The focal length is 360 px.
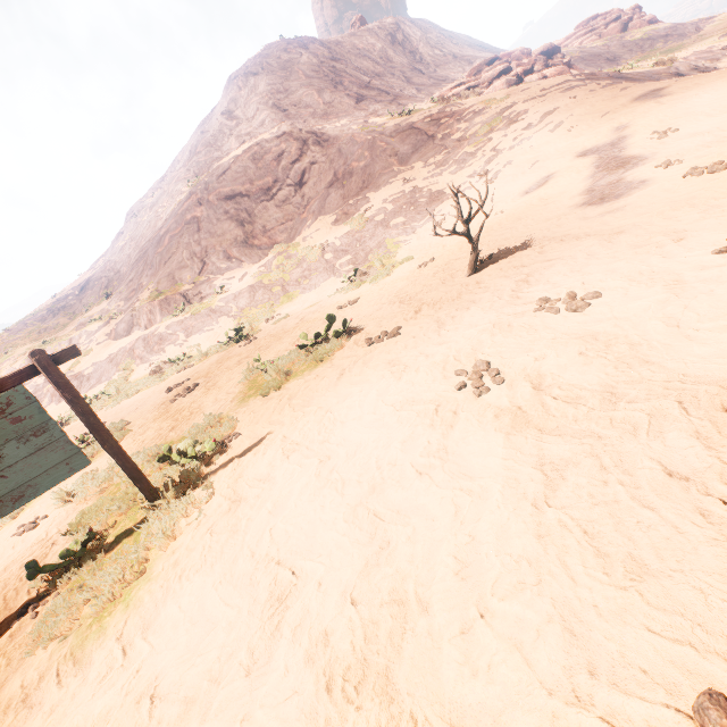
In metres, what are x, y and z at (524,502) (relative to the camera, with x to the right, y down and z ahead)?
(1.07, 0.92, 2.41)

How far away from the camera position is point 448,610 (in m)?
2.02

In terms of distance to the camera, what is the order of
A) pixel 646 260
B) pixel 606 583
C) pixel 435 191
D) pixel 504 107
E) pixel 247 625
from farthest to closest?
pixel 504 107 → pixel 435 191 → pixel 646 260 → pixel 247 625 → pixel 606 583

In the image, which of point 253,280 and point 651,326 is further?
point 253,280

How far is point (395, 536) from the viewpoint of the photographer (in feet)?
8.62

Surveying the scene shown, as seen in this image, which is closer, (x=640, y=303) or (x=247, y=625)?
(x=247, y=625)

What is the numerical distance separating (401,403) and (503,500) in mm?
1957

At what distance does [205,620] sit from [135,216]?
49710 mm

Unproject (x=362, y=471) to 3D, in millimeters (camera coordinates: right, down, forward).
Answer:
(-5, 1032, 3457)

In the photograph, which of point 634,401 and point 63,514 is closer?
point 634,401

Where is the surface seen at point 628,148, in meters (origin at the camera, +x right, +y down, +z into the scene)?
(7.74, -6.28, 10.61)

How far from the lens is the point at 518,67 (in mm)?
27828

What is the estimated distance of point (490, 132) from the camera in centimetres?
1777

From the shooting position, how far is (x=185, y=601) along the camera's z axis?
115 inches

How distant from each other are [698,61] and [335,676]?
40.9 metres

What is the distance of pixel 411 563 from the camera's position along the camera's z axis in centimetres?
237

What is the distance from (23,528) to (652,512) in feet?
27.8

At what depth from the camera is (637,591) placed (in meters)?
1.70

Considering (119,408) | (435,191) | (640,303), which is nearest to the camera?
(640,303)

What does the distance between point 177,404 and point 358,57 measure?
5840cm

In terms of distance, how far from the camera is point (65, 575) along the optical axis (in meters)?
4.03

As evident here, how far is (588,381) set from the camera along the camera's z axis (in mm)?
3258

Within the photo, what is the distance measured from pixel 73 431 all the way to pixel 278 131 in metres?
23.6
